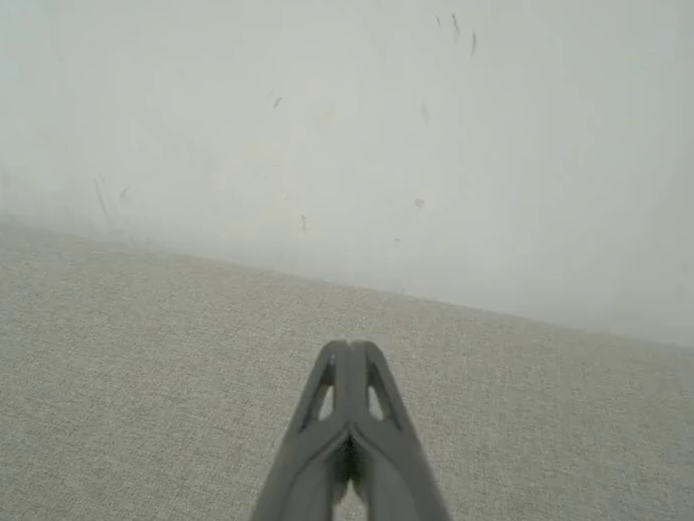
Prompt: Tell me the distance between the spot at x=610, y=421 and the spot at x=178, y=240. Report lengths in cm.
Response: A straight line from the spot at x=610, y=421 to the spot at x=178, y=240 would be 51.5 cm long.

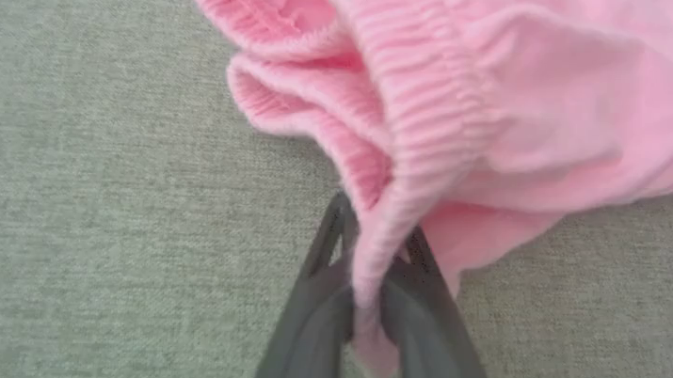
Prompt: Tell me the distance between the spot at x=266, y=196 and the spot at x=10, y=355. Report lengths in cm.
Response: A straight line from the spot at x=266, y=196 to the spot at x=10, y=355 would be 6.7 cm long.

